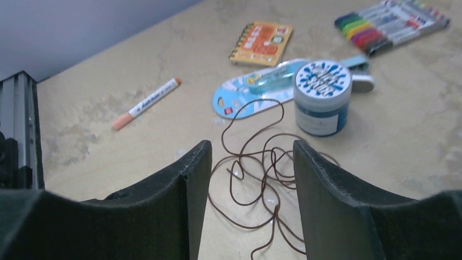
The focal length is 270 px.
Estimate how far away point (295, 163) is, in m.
0.142
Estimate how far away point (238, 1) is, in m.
0.560
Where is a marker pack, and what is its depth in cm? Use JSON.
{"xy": [381, 26], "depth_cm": 41.2}
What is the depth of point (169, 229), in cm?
7.6
